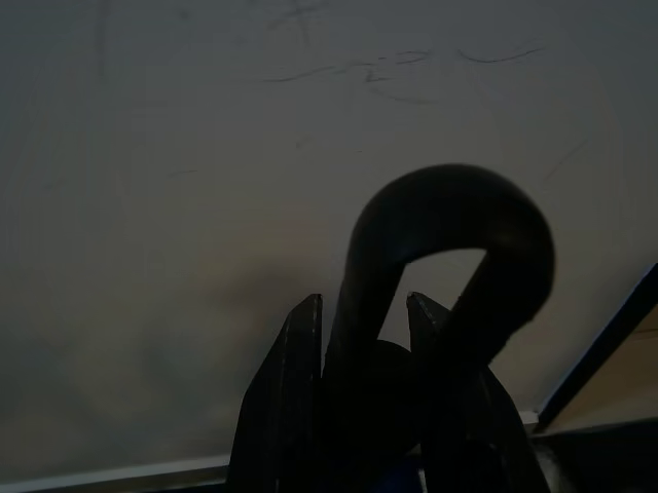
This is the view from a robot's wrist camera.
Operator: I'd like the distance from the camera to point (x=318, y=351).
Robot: About 7.7 cm
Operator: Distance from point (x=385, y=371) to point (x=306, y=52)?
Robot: About 18.3 cm
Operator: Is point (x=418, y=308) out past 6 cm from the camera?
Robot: Yes
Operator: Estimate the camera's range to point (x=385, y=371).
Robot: About 7.4 cm
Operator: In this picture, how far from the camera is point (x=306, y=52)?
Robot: About 21.1 cm
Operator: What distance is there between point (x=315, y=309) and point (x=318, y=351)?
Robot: About 1.4 cm
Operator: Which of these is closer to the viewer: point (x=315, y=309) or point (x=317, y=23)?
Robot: Point (x=315, y=309)
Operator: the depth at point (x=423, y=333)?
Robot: About 8.3 cm
